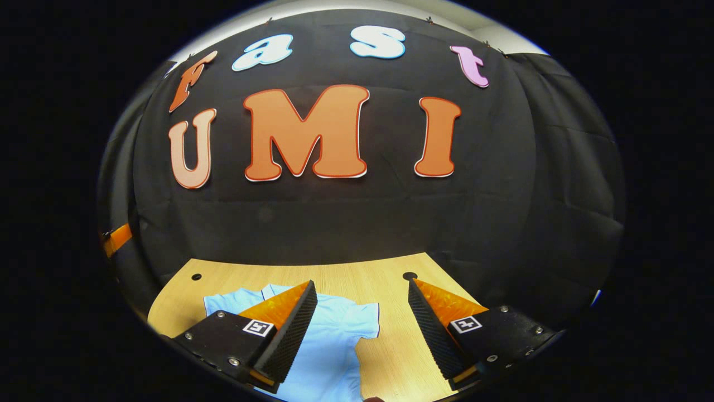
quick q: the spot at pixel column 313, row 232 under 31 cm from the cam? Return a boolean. False
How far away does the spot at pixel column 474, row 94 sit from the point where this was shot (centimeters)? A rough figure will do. 42 cm
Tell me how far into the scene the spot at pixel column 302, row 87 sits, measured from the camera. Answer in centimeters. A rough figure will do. 37 cm
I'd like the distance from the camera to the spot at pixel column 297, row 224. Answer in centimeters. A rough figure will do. 55 cm
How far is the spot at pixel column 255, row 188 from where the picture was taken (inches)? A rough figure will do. 19 in
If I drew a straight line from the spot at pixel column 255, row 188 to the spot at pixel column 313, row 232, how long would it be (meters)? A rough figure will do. 0.25 m
